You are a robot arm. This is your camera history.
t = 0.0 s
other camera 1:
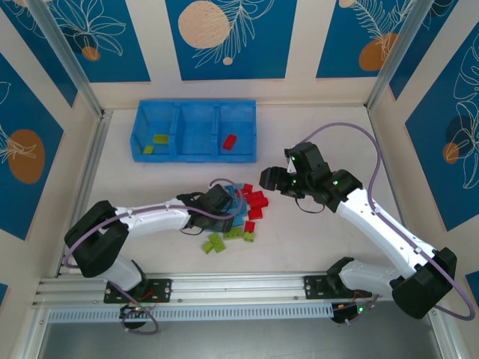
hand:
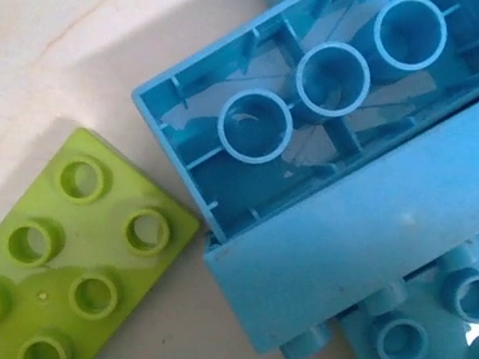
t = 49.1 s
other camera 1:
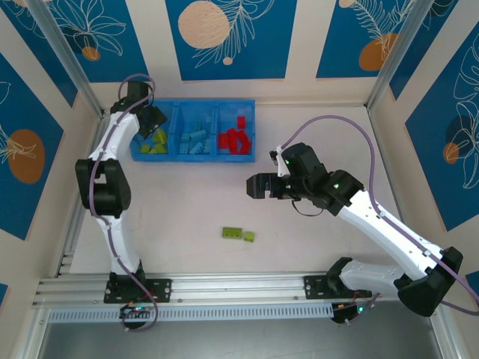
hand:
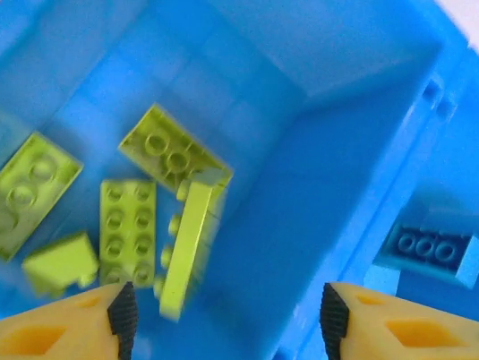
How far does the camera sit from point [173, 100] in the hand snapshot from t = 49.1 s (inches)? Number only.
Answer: 8.8
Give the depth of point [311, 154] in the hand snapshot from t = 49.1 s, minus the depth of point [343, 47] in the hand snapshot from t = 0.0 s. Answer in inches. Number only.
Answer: 4.5
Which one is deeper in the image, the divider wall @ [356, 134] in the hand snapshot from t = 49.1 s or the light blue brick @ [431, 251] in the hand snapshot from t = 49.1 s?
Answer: light blue brick
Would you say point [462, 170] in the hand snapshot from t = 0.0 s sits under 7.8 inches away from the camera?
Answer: Yep
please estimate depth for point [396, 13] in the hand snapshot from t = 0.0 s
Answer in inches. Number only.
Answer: 3.7
